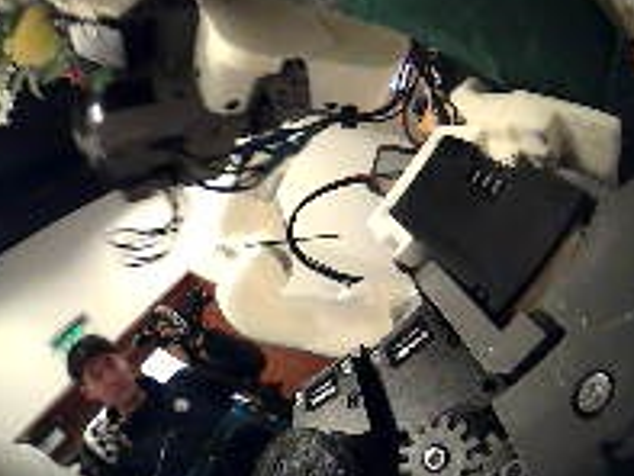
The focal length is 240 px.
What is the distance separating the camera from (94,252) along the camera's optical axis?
1.599 metres

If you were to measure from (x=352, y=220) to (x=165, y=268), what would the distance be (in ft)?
5.403

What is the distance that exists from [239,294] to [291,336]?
0.116 metres

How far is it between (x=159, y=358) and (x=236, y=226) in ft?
4.984

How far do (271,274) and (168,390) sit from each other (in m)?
0.683

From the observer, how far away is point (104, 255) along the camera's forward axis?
1.615m

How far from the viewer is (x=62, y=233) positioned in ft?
5.313

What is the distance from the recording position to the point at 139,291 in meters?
1.509

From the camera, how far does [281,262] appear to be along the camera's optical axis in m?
0.420

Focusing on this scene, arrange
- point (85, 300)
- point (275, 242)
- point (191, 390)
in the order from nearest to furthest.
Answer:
1. point (275, 242)
2. point (191, 390)
3. point (85, 300)

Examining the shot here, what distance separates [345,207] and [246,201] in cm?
191.6

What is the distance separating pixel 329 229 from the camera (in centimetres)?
219.9

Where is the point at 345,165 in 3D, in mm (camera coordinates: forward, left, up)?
(2269, -289, 681)

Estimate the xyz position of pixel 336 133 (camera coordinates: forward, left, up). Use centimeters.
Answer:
(241.1, -22.5, 108.1)

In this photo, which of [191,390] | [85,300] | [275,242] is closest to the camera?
[275,242]

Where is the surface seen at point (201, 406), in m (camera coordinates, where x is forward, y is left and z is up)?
(0.668, 0.353, -0.574)

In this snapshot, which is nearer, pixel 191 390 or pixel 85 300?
pixel 191 390

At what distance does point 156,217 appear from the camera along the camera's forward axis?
2083mm

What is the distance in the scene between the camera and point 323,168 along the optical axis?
2.261 meters

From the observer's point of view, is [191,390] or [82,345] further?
[191,390]

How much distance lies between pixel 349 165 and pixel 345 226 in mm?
589

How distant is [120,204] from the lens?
2101mm

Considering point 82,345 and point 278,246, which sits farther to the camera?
point 82,345
